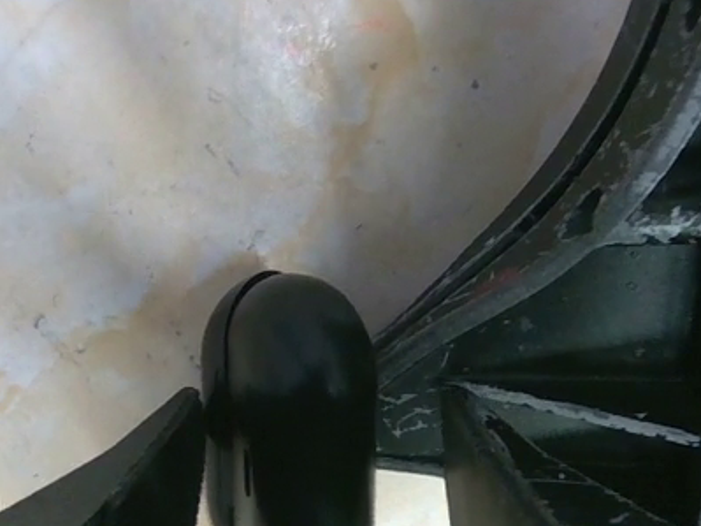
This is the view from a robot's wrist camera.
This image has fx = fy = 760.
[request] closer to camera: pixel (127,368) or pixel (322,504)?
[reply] Pretty sure it's pixel (322,504).
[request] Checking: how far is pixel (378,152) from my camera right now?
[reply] The depth is 16.7 centimetres.
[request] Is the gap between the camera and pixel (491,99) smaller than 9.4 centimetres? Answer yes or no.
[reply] No.
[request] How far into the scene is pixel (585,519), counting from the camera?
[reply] Maybe 8.4 centimetres.
